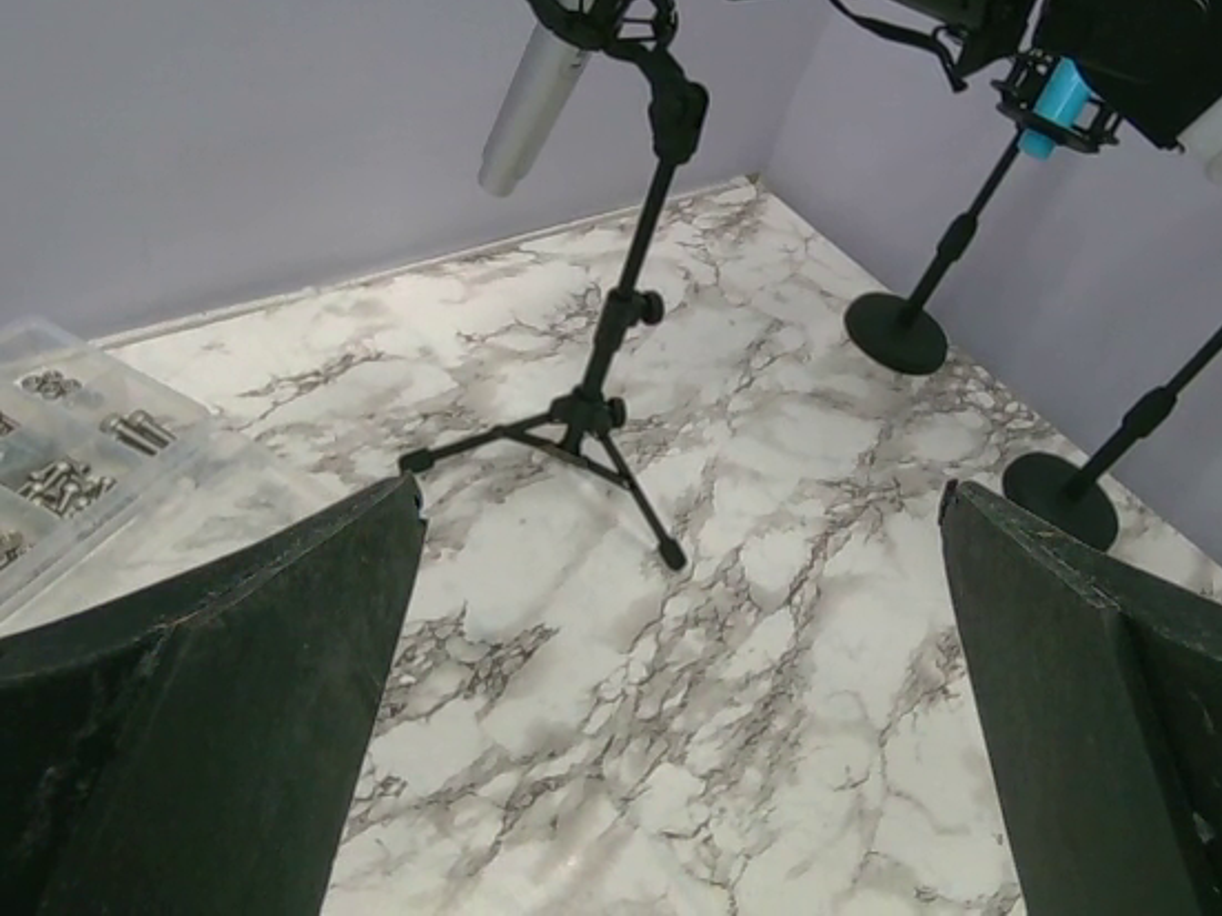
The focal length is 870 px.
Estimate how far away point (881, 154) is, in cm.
94.5
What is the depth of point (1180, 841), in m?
0.07
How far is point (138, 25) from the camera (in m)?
0.47
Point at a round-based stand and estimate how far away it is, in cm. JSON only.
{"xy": [1036, 477], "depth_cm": 78.1}
